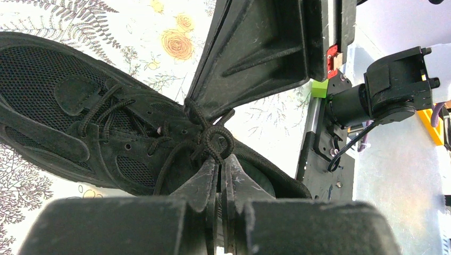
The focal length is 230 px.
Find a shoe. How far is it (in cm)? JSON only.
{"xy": [91, 125], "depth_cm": 14.9}
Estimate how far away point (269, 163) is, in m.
0.200
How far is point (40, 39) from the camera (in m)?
0.164
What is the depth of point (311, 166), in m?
0.359
